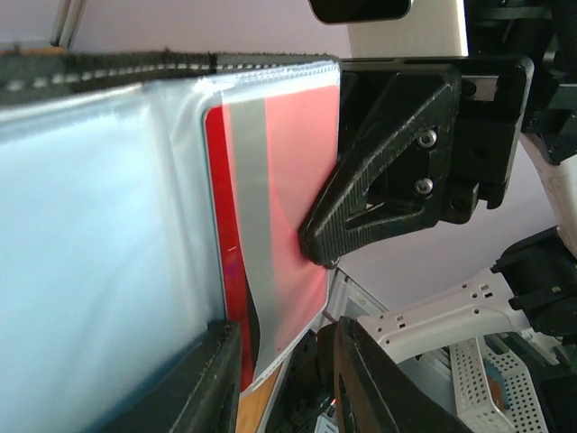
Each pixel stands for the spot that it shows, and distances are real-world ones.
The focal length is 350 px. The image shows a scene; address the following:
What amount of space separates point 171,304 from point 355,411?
4.4 cm

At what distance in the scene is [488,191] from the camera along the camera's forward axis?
15.6cm

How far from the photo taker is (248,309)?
9.9 centimetres

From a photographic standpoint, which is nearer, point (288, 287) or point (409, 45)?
point (288, 287)

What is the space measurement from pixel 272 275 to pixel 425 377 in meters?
0.786

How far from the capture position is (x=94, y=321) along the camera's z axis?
0.060m

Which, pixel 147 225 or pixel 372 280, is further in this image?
pixel 372 280

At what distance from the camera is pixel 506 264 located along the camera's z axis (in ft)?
1.312

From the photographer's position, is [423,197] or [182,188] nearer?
[182,188]

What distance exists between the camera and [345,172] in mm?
117

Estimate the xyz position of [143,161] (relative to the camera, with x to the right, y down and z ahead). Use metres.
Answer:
(-0.026, -0.009, 0.063)

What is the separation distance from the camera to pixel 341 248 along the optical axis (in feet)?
0.397

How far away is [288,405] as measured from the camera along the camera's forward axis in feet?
1.680

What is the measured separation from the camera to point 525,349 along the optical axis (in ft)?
3.833

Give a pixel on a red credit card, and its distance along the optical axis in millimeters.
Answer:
(270, 225), 99 millimeters

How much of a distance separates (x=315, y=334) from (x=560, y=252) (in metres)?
0.386

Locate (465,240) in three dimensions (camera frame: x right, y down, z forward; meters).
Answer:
(0.357, 0.052, 0.695)
